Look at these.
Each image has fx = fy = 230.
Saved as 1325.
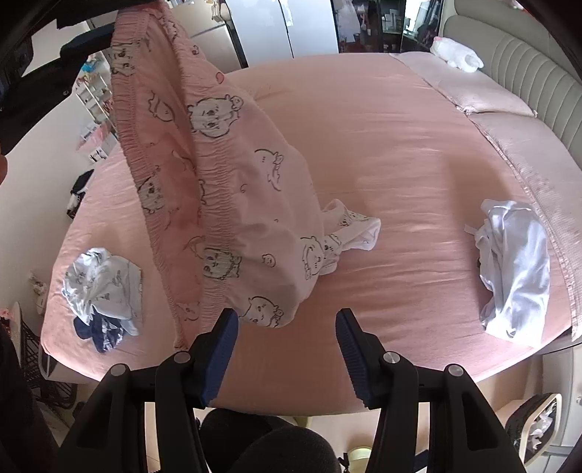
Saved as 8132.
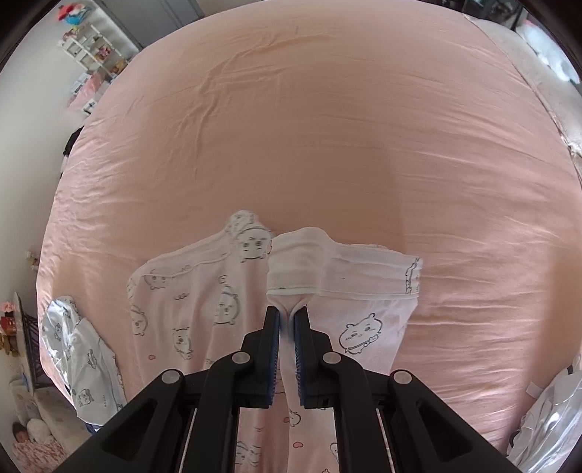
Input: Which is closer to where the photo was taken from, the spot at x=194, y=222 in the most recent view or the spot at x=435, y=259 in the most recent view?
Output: The spot at x=435, y=259 in the most recent view.
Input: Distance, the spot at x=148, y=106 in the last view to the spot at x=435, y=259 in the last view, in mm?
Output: 722 millimetres.
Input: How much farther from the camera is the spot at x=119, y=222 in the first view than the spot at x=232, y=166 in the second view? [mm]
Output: 184 millimetres.
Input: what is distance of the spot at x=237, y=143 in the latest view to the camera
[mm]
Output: 333 millimetres.
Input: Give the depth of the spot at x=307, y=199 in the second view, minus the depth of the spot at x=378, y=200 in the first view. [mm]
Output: -102 millimetres.
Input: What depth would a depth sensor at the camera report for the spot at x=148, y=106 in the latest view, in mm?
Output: 470 millimetres.
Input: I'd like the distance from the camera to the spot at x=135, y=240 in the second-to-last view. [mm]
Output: 456 millimetres.
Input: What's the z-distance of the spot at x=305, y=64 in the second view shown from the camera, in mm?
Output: 348 millimetres.
